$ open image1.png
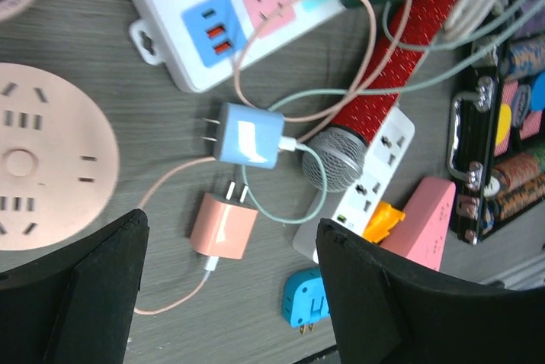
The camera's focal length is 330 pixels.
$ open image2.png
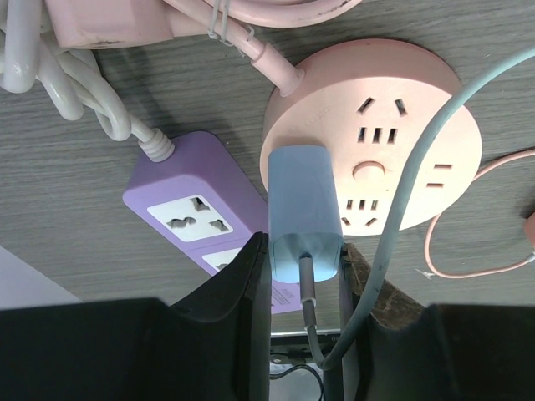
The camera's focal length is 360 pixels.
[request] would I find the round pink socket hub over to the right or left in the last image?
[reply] right
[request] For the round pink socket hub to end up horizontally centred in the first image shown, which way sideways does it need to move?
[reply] right
